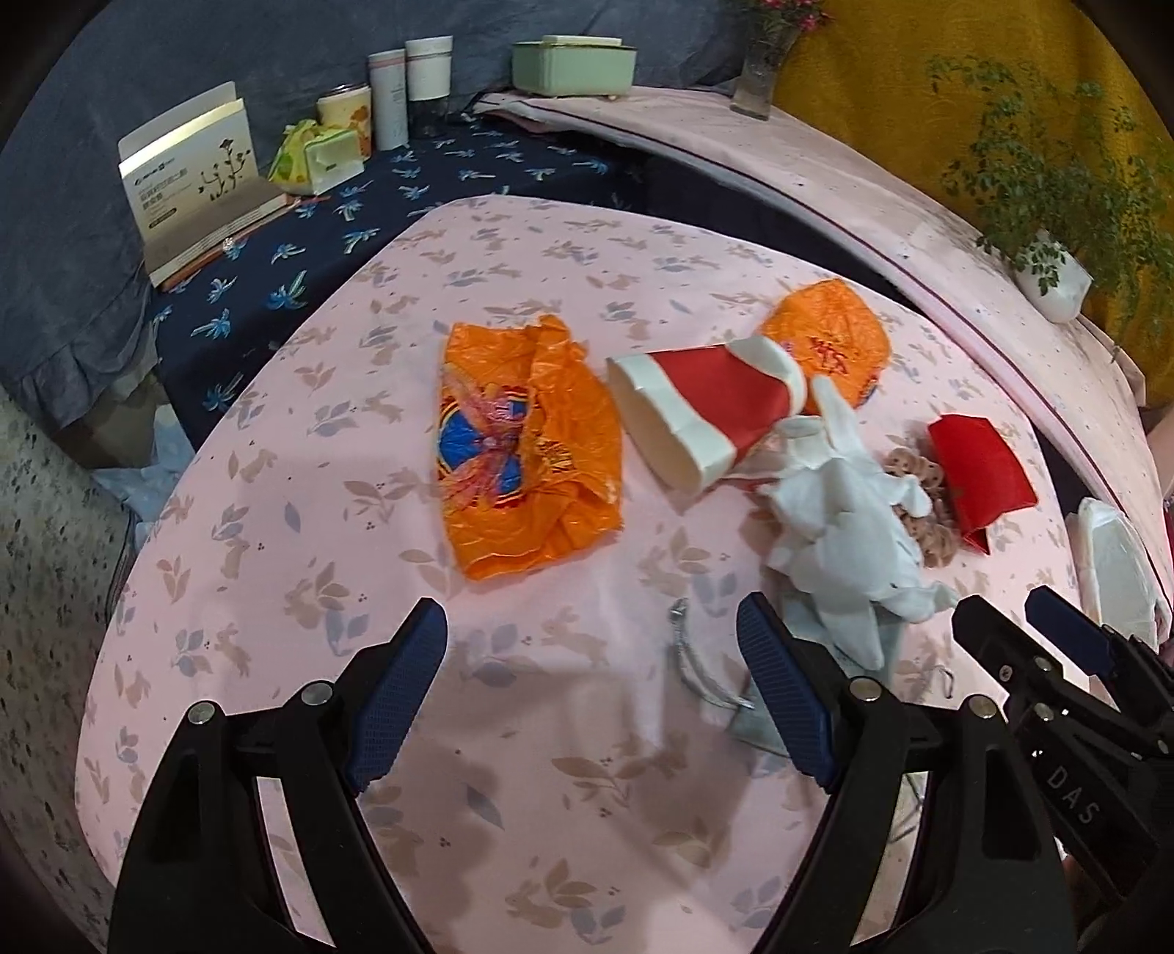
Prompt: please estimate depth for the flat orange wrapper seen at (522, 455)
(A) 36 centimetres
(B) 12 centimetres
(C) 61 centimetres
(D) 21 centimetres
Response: D

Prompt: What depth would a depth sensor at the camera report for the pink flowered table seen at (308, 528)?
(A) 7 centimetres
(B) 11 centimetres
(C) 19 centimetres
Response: C

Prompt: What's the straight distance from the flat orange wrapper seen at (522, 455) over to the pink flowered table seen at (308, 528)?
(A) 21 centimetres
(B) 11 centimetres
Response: B

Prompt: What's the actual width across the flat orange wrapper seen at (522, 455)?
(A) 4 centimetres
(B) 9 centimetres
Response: B

